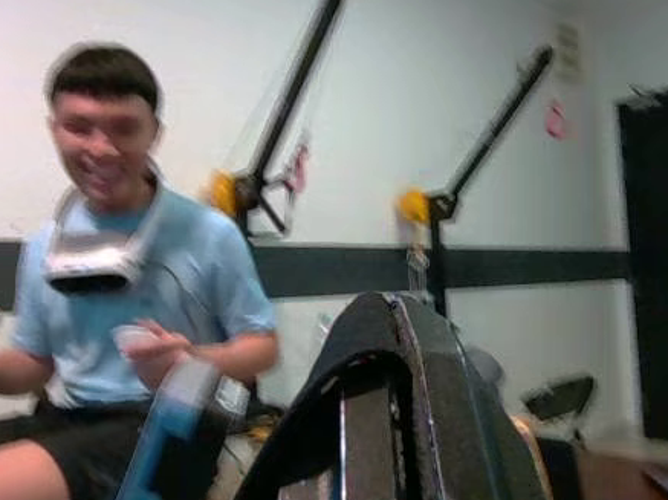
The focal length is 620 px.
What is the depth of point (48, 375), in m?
1.247
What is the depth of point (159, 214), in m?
1.204
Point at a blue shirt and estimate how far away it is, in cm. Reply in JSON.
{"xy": [199, 286], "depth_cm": 121.9}
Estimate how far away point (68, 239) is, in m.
1.171
